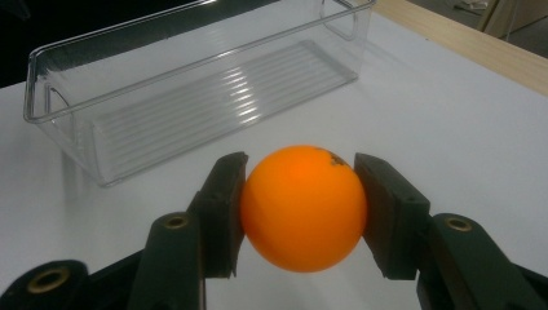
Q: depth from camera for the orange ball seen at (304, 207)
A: 0.075 m.
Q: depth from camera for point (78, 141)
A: 0.199 m.
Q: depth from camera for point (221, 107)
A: 0.264 m.
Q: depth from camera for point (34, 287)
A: 0.052 m.
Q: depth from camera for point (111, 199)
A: 0.210 m.
